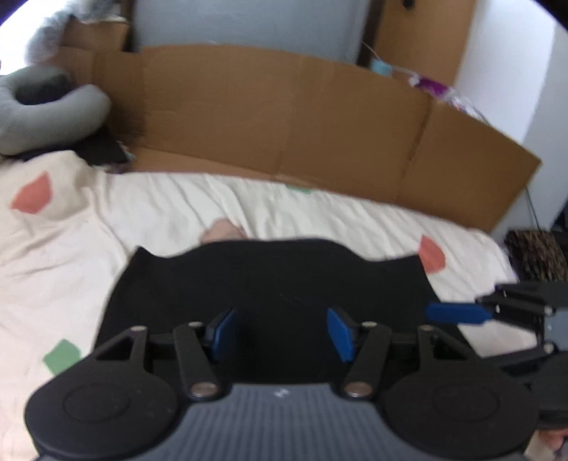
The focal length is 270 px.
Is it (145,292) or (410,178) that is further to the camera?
(410,178)

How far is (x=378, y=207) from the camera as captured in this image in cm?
38.4

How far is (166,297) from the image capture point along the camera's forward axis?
0.19 meters

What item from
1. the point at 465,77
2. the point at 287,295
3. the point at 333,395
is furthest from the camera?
the point at 465,77

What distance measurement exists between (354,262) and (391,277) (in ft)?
0.17

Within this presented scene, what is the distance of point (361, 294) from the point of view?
0.677 ft

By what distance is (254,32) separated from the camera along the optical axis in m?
0.32

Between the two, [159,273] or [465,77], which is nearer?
[159,273]

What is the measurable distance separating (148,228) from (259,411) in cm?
27.3

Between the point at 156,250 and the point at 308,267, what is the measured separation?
0.530 ft

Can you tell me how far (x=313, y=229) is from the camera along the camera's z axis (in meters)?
0.32

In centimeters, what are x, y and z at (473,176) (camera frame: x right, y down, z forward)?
(31.3, -12.2, 33.3)

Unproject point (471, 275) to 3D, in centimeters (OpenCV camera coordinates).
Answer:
(28.1, 3.8, 31.5)

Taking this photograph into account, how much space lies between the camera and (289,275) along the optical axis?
0.655 feet

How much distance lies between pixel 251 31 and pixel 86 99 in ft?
1.00

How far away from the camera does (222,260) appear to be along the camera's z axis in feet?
0.68

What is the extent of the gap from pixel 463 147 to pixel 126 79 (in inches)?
23.87

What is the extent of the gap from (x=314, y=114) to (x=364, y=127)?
0.08 meters

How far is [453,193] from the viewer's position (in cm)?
37.0

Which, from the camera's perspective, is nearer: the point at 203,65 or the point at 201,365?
the point at 201,365

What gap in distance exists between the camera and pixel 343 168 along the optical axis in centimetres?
40.6

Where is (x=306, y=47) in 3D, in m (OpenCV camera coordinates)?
(0.037, -0.333, 0.330)

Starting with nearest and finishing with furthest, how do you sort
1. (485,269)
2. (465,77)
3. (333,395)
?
(333,395), (485,269), (465,77)
